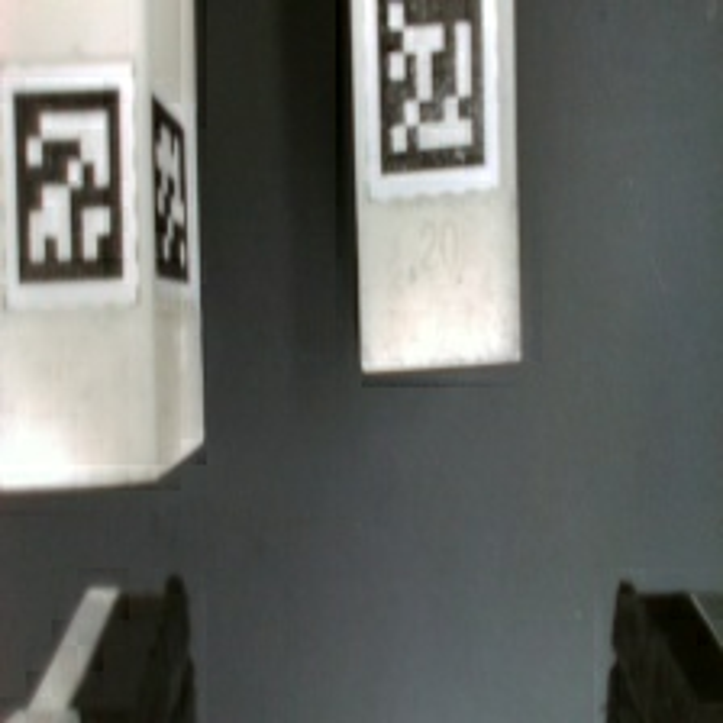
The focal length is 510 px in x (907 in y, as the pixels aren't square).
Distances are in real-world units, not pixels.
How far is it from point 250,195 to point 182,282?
21 millimetres

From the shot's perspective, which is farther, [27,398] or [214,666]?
[214,666]

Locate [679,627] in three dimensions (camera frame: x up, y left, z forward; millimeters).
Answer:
(-22, -45, 73)

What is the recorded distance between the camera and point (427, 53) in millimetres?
97

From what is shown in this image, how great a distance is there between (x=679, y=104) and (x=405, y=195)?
8.0 cm

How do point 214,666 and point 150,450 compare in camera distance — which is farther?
point 214,666

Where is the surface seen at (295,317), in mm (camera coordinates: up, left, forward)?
(5, 18, 127)

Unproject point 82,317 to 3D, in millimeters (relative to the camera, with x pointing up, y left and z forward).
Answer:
(4, 54, 97)

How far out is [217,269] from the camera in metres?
0.126

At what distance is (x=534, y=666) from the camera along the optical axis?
12.9cm

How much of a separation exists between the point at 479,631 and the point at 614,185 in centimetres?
7.2

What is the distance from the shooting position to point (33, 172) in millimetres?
96

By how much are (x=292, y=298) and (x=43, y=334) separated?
52 mm

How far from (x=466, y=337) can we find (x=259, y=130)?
0.061 m

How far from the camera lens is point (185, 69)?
0.119 meters

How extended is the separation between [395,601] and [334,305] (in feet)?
0.146

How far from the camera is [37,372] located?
0.318 ft

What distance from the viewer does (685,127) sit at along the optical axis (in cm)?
12.9

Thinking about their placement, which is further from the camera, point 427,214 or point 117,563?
point 117,563

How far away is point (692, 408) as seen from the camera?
0.130 m

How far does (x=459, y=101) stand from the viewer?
0.098 metres
